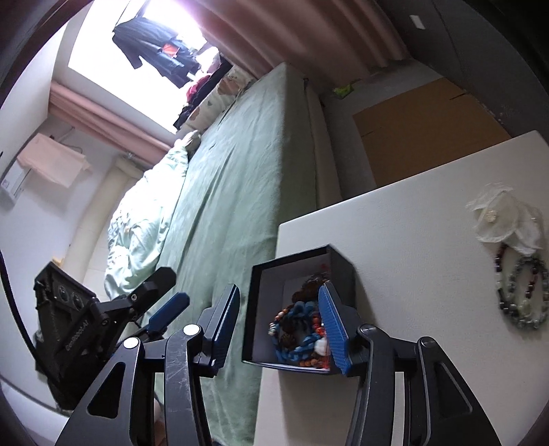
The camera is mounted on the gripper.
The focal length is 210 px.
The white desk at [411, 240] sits 181 millimetres from the camera.
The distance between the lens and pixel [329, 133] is 1099 millimetres.
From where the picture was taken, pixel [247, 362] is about 185 millimetres away.
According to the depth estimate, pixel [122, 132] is 1461 millimetres from the camera.
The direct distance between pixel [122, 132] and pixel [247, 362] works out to 2247 millimetres.
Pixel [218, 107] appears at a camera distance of 1439 millimetres.
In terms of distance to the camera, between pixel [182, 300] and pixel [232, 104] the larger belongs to pixel [232, 104].
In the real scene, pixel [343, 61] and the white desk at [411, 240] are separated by 1380 millimetres, point to point.
